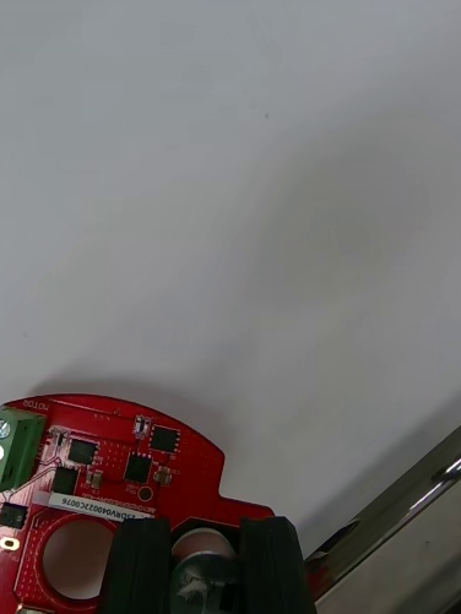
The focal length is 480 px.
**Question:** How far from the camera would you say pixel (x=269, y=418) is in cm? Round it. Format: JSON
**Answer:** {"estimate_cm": 14}

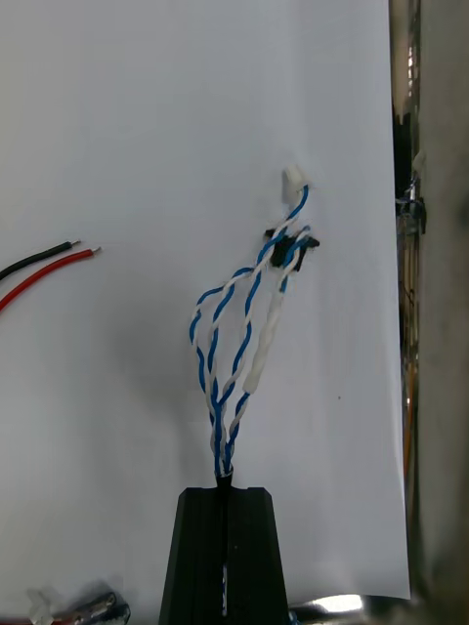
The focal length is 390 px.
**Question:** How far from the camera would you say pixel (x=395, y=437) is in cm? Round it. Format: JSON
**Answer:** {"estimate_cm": 14}

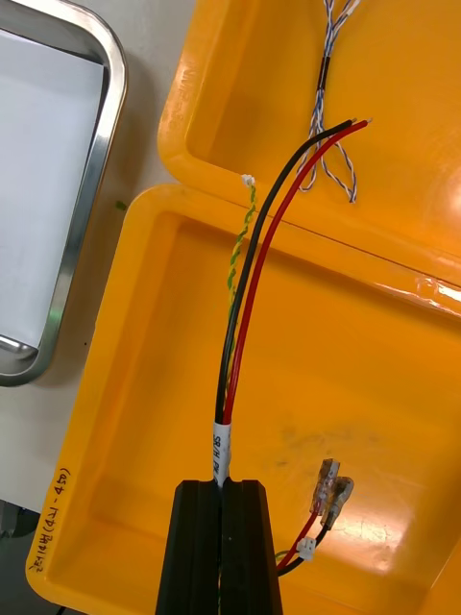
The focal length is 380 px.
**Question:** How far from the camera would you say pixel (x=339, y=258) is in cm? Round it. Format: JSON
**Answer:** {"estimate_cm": 21}

